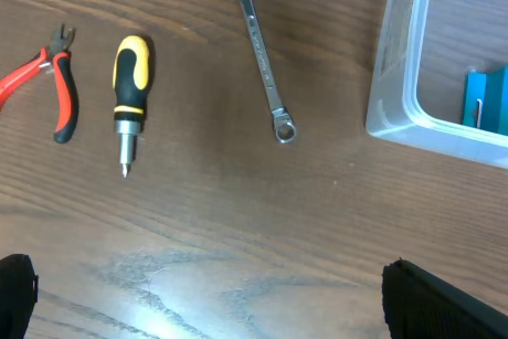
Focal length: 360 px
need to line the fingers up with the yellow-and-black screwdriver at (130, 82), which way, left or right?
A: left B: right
A
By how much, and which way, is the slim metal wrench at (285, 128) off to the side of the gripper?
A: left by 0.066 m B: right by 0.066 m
B
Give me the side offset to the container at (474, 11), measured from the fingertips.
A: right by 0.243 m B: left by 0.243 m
A
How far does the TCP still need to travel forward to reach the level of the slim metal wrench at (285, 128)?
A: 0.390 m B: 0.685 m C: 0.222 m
C
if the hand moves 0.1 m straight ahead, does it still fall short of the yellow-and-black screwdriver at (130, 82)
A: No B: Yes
B
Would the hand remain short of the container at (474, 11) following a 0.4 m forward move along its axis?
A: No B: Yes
A
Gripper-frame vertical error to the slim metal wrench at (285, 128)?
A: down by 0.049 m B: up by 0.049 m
A
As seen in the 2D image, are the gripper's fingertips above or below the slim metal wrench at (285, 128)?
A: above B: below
B
